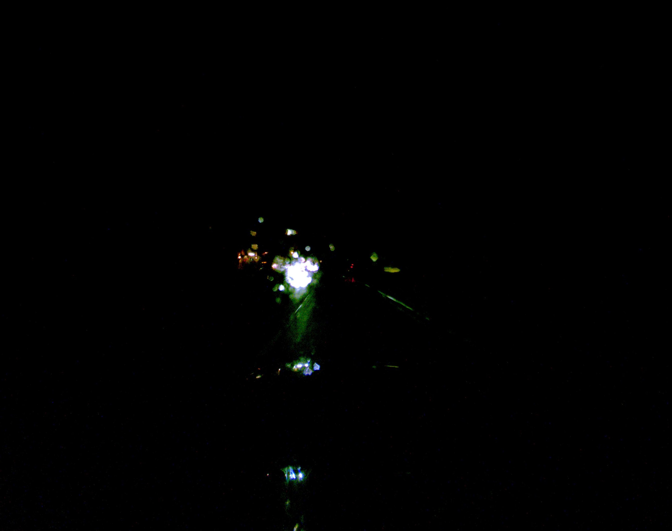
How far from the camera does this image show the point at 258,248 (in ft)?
227

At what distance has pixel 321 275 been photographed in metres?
77.4

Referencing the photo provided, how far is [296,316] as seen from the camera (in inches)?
305

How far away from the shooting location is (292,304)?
10252 millimetres

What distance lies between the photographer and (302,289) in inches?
685

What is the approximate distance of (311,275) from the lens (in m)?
77.0

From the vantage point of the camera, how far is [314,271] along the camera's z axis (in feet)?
253

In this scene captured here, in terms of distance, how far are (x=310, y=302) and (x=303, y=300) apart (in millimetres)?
904

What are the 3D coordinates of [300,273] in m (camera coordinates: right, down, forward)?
(-9.76, 2.18, 60.27)

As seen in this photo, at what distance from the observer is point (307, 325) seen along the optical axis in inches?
274

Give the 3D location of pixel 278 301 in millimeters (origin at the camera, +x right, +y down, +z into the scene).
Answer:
(-2776, 1621, 11151)

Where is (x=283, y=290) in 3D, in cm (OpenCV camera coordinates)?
(-384, 170, 1677)

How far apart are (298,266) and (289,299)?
49.7 meters

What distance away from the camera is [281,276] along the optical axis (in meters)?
32.6
